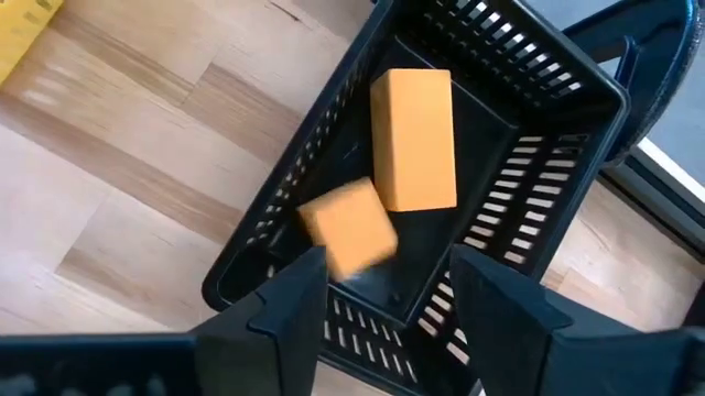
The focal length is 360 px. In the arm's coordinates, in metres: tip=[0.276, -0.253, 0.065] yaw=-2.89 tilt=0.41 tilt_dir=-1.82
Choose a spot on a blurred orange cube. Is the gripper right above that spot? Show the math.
Blurred orange cube: pixel (351, 224)
Where the gripper would land: (363, 242)
Gap right in the image ≈ -0.004 m
Gap up in the image ≈ 0.007 m
Image right, in the arm's axes = (cos(yaw), sin(yaw)) = (cos(-2.89), sin(-2.89)) = (-0.969, -0.249)
Image up, in the arm's axes = (-sin(yaw), cos(yaw)) = (0.249, -0.969)
Move = gap right * image right + gap up * image up = -0.004 * (-0.969, -0.249) + 0.007 * (0.249, -0.969) = (0.006, -0.006) m
New position = tip + move = (0.276, -0.253) + (0.006, -0.006) = (0.282, -0.259) m
Distance to move = sqrt(0.006^2 + (-0.006)^2) = 0.008 m
Lined up (within 0.02 m)? 0.008 < 0.02, so yes
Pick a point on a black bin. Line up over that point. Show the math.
Black bin: pixel (518, 188)
Where the gripper would land: (363, 242)
Gap right in the image ≈ 0.080 m
Gap up in the image ≈ 0.023 m
Image right, in the arm's axes = (cos(yaw), sin(yaw)) = (cos(-2.89), sin(-2.89)) = (-0.969, -0.249)
Image up, in the arm's axes = (-sin(yaw), cos(yaw)) = (0.249, -0.969)
Move = gap right * image right + gap up * image up = 0.080 * (-0.969, -0.249) + 0.023 * (0.249, -0.969) = (-0.072, -0.042) m
New position = tip + move = (0.276, -0.253) + (-0.072, -0.042) = (0.204, -0.295) m
Distance to move = sqrt((-0.072)^2 + (-0.042)^2) = 0.083 m
Lined up to begin with (within 0.02 m)? 0.083 >= 0.02, so no
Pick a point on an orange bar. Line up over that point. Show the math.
Orange bar: pixel (413, 139)
Where the gripper would land: (363, 242)
Gap right in the image ≈ 0.022 m
Gap up in the image ≈ 0.044 m
Image right, in the arm's axes = (cos(yaw), sin(yaw)) = (cos(-2.89), sin(-2.89)) = (-0.969, -0.249)
Image up, in the arm's axes = (-sin(yaw), cos(yaw)) = (0.249, -0.969)
Move = gap right * image right + gap up * image up = 0.022 * (-0.969, -0.249) + 0.044 * (0.249, -0.969) = (-0.010, -0.048) m
New position = tip + move = (0.276, -0.253) + (-0.010, -0.048) = (0.266, -0.301) m
Distance to move = sqrt((-0.010)^2 + (-0.048)^2) = 0.049 m
Lined up to begin with (within 0.02 m)? 0.049 >= 0.02, so no
